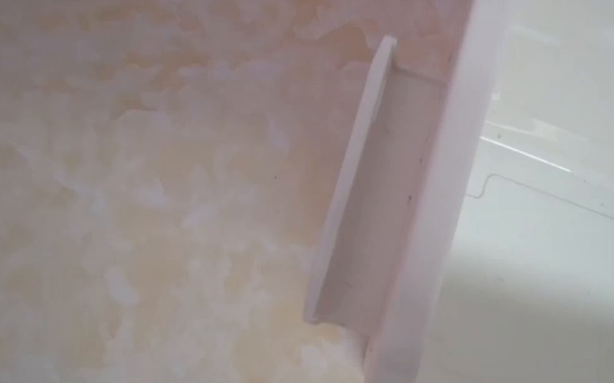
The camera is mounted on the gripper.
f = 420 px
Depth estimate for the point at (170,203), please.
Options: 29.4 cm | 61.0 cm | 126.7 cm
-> 29.4 cm
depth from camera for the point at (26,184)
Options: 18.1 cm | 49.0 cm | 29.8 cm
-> 29.8 cm
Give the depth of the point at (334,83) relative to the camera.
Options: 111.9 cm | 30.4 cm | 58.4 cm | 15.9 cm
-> 30.4 cm
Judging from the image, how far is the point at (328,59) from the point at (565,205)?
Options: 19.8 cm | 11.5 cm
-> 19.8 cm
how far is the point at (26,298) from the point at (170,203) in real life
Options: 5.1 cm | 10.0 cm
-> 10.0 cm
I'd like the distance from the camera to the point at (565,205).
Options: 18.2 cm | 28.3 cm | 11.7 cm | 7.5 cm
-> 28.3 cm
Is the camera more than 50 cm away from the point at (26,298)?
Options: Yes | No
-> No
